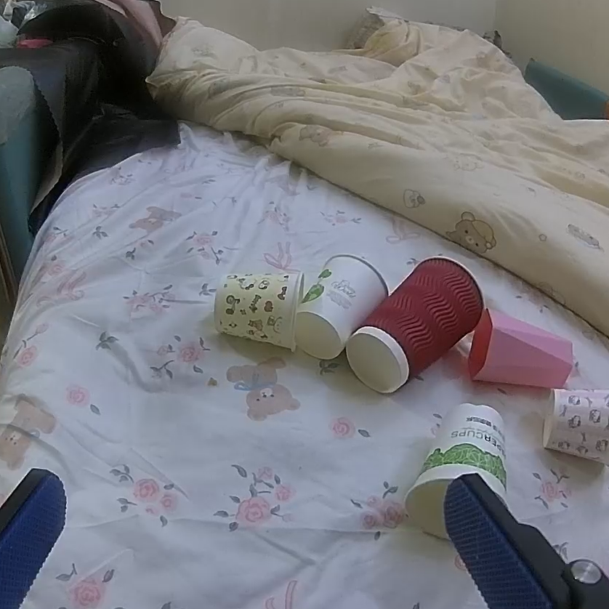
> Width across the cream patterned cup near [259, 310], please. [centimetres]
7.1 centimetres
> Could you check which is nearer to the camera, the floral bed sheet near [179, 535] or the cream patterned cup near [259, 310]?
the floral bed sheet
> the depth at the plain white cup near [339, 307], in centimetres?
37.0 centimetres
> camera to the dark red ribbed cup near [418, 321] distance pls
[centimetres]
35.5 centimetres
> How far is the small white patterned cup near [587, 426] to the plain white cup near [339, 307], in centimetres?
24.2 centimetres
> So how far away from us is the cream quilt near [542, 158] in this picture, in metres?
0.657 metres
